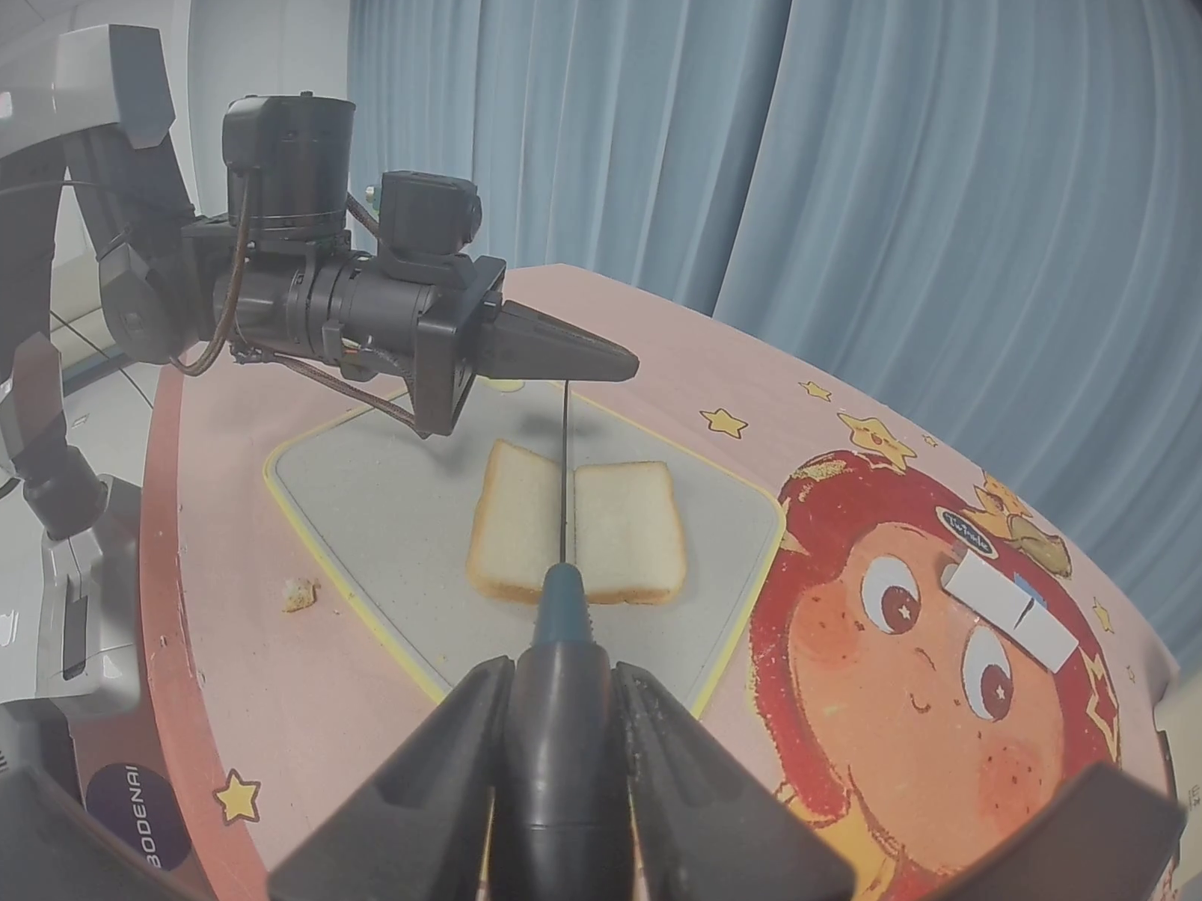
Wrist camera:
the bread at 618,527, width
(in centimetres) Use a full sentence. Measured across, the bread at 618,527 comes to 5.2 cm.
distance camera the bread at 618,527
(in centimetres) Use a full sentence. Looking through the camera, the bread at 618,527 is about 17.7 cm away.
